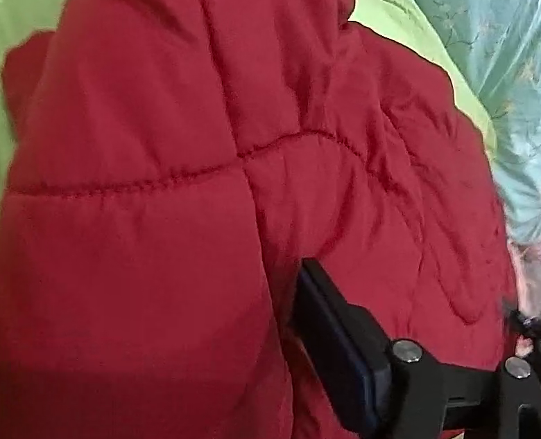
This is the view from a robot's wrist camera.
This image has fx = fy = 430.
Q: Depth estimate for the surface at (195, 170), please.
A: 10.3 centimeters
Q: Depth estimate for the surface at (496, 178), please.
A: 99.5 centimeters
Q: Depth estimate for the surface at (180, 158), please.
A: 10.1 centimeters
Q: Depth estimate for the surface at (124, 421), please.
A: 8.5 centimeters
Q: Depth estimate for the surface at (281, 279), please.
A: 11.8 centimeters
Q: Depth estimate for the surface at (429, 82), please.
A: 27.4 centimeters
